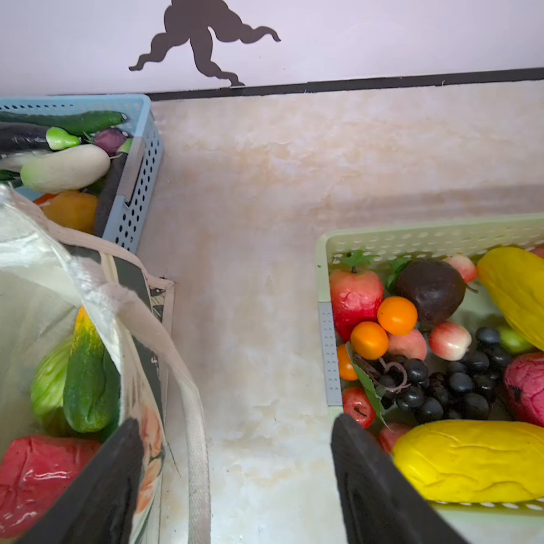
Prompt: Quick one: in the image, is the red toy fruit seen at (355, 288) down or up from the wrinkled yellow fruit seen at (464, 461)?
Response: up

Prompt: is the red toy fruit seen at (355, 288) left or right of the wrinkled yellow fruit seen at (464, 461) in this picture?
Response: left

